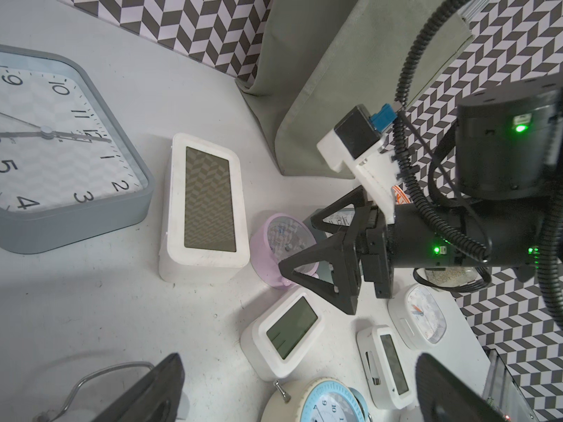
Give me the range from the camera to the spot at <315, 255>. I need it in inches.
I'd estimate 8.3 in.
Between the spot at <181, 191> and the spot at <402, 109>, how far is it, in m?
~0.196 m
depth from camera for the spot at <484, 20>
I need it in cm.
Approximately 59.7 cm.
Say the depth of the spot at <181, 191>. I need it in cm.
Close to 22.0 cm.
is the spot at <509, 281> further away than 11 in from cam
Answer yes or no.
yes
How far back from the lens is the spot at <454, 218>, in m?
Around 0.186 m.
